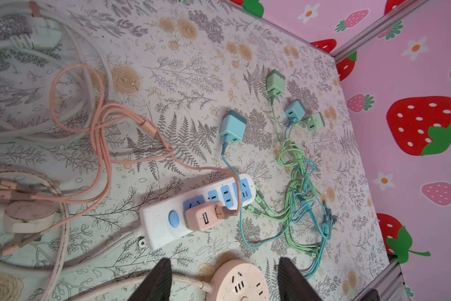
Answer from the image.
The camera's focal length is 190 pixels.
Straight-line range from the fingertips to the blue plug: 278 mm.
In this image, the round pink socket sits on the gripper's right.
Lining my fingers up with the white power strip takes a sideways move of 86 mm left.
Measured in the wrist cam image, the round pink socket's vertical distance from the end effector's aim line is 204 mm down.
The axial distance from the jaws to the pink adapter is 115 mm.
